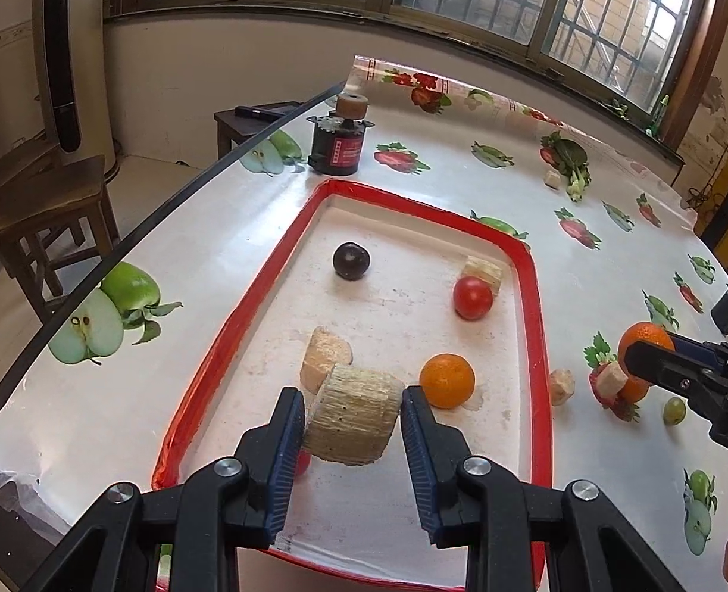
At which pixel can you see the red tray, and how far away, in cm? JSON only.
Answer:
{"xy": [539, 329], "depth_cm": 25.8}

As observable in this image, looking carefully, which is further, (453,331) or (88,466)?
(453,331)

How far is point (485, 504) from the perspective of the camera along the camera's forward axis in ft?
0.211

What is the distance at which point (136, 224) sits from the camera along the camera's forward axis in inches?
53.20

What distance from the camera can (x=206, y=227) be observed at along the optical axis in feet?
0.932

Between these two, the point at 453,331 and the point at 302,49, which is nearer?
the point at 453,331

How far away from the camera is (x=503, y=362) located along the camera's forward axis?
0.862 feet

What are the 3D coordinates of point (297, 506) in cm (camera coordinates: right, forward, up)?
(-3.4, 16.7, -11.0)

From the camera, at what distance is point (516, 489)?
2.65 inches

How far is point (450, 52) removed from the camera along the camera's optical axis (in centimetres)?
110.9

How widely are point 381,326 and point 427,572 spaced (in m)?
0.168

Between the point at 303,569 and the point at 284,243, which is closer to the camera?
the point at 303,569

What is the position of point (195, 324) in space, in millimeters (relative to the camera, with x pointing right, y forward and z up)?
(-114, 230, -19)

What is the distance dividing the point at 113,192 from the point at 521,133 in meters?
1.783

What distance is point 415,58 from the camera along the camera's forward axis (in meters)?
1.153

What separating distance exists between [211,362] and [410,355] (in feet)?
0.433

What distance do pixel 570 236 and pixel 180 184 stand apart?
5.617 feet

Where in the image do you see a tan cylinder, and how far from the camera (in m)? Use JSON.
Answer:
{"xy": [355, 421], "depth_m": 0.111}

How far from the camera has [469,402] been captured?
232mm
